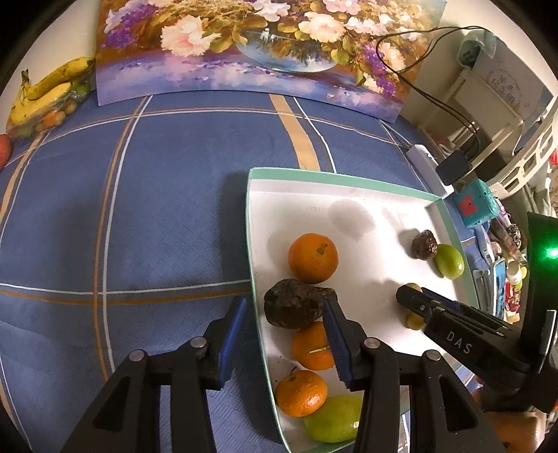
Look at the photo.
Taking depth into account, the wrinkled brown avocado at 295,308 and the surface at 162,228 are 4.8 in apart.
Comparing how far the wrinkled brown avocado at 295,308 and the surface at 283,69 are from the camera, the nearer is the wrinkled brown avocado at 295,308.
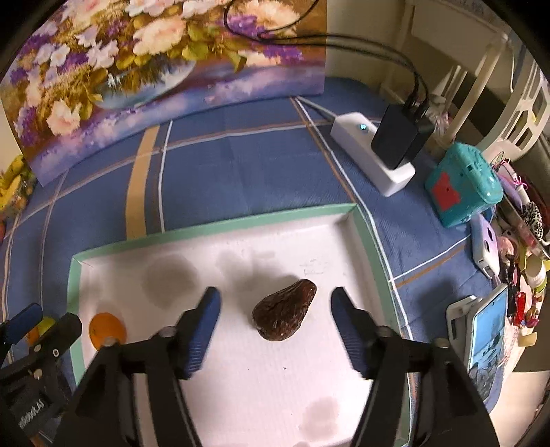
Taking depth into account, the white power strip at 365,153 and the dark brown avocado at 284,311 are 7.2 in apart.
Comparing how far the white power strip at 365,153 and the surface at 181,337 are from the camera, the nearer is the surface at 181,337.
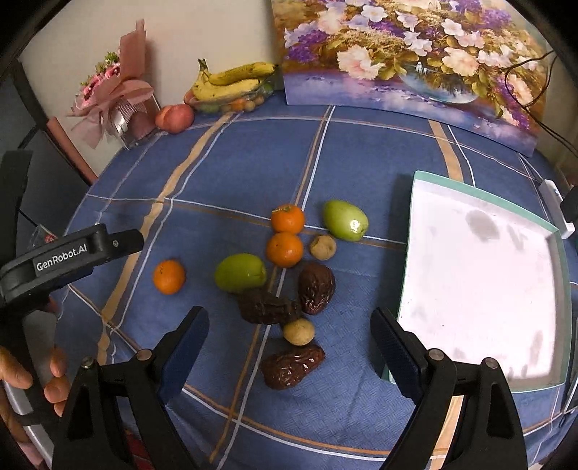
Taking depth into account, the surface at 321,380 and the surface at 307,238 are 5.6 in apart.
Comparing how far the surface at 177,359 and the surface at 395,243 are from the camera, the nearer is the surface at 177,359.
